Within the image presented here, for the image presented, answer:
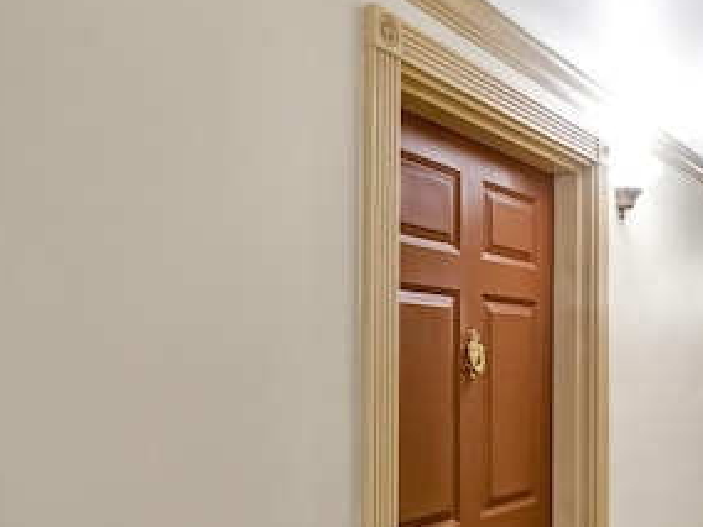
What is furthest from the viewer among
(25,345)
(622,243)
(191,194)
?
(622,243)

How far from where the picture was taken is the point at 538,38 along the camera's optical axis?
84.1 inches

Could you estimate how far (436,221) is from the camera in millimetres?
2014

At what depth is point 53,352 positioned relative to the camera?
1195mm

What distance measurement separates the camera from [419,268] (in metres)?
1.94

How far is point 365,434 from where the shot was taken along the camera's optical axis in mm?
1595

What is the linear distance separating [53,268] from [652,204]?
7.21ft

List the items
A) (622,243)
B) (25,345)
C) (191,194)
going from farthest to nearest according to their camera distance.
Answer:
(622,243) → (191,194) → (25,345)

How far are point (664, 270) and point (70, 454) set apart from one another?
232 cm

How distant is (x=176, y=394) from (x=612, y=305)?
162 cm

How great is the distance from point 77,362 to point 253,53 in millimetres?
611

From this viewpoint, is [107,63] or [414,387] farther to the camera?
[414,387]

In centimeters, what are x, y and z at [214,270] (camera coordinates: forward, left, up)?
(140, 21, -2)

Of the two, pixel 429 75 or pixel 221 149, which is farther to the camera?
pixel 429 75

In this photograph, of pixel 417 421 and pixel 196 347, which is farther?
pixel 417 421

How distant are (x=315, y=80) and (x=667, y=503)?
2153mm

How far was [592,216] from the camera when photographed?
2.40 meters

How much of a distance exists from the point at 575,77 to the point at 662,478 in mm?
1497

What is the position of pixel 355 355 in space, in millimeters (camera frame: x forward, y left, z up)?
(1610, -12, -181)

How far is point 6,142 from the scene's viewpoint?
1.18 meters

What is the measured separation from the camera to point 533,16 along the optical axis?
2.02 meters

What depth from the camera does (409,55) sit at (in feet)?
5.85

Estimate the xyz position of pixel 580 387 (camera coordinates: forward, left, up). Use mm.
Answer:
(2327, -678, -365)
